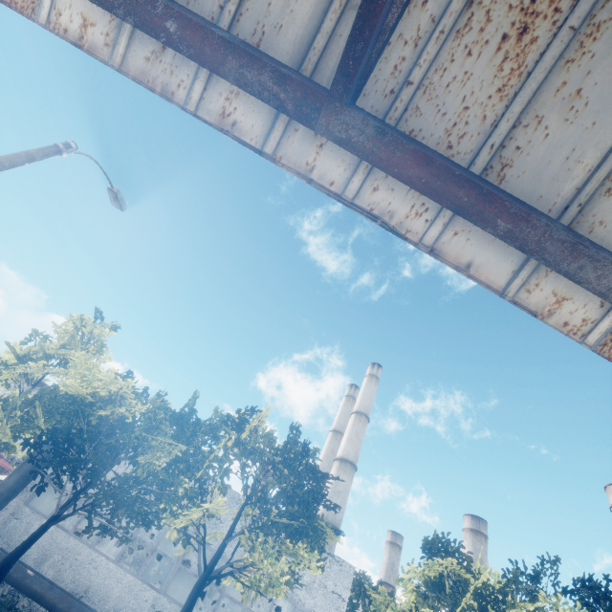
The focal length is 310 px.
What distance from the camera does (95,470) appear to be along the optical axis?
10.7 meters

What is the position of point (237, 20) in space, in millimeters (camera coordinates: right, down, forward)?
(-224, -936, 1003)

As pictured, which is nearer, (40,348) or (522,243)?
(522,243)

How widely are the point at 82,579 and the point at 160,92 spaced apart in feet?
69.3

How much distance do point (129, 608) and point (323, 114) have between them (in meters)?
21.2

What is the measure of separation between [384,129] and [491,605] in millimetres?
11172

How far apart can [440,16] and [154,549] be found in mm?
21432

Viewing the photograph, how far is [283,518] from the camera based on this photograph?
1245 centimetres

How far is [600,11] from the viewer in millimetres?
859

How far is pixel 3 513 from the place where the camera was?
47.8 feet

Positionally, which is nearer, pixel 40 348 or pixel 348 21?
pixel 348 21

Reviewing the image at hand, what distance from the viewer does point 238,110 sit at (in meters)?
1.05

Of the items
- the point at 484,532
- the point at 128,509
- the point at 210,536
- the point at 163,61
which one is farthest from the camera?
the point at 484,532

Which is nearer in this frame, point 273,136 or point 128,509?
point 273,136

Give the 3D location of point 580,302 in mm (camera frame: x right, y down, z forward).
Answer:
(902, -11, 1004)

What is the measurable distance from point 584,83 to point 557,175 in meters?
0.25

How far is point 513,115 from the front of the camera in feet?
3.07

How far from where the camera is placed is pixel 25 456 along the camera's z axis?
203ft

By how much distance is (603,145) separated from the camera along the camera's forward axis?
0.92m

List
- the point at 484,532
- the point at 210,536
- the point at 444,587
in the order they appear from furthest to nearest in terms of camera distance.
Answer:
1. the point at 484,532
2. the point at 210,536
3. the point at 444,587

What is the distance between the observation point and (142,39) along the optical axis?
1060 millimetres

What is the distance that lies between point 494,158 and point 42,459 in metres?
14.8

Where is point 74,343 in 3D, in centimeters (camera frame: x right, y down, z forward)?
(-1035, 169, 1366)
